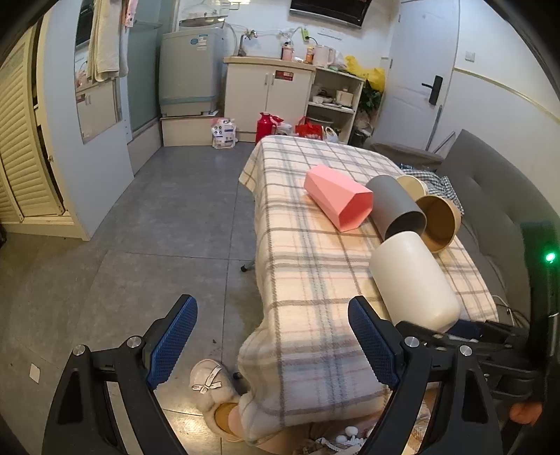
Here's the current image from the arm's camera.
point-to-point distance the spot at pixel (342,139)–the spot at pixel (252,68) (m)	1.13
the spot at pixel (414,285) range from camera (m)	0.16
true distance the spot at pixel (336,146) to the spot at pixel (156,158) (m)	1.51
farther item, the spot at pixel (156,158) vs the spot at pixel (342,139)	spot at pixel (342,139)
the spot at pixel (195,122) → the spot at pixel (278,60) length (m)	0.87
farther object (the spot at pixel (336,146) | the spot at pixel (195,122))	spot at pixel (195,122)
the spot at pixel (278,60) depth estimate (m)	1.28
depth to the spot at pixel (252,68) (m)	1.32
